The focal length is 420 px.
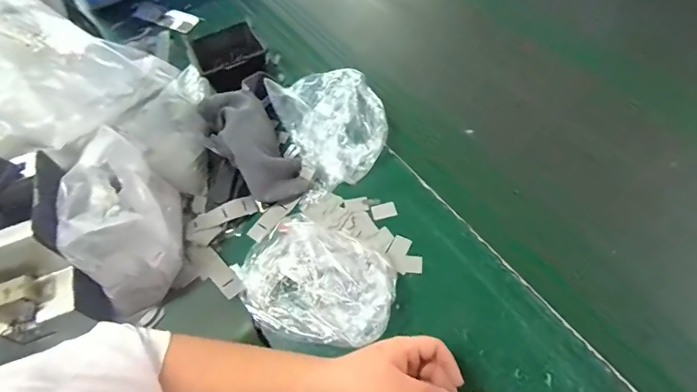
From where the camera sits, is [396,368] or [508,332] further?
[508,332]

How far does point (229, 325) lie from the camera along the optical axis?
19.89 inches

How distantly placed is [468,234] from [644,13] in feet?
2.77

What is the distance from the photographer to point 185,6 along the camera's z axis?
37.74 inches

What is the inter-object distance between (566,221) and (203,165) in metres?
1.06

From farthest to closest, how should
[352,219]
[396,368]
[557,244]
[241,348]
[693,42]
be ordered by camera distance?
[557,244], [693,42], [352,219], [241,348], [396,368]

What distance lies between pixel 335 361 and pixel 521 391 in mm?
200

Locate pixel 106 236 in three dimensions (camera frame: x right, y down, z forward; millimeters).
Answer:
(-246, 41, 428)

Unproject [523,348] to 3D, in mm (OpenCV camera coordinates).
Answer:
(192, 167, 459)

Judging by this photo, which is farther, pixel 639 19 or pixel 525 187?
pixel 525 187

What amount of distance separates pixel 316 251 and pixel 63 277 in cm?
28.1

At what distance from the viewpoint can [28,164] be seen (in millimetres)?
474

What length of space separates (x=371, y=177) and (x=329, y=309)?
0.21m

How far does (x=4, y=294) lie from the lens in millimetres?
434

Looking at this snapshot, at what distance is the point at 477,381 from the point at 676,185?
93.1 cm

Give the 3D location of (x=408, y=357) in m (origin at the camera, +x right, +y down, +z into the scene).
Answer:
(0.060, 0.160, 0.416)

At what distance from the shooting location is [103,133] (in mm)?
493

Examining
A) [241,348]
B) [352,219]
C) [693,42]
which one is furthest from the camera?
[693,42]

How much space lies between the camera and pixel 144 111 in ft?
1.94

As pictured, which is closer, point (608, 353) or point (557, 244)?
point (608, 353)

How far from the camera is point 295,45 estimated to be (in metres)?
1.01

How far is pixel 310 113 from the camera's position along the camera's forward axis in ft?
2.04

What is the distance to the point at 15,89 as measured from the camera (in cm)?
46.5
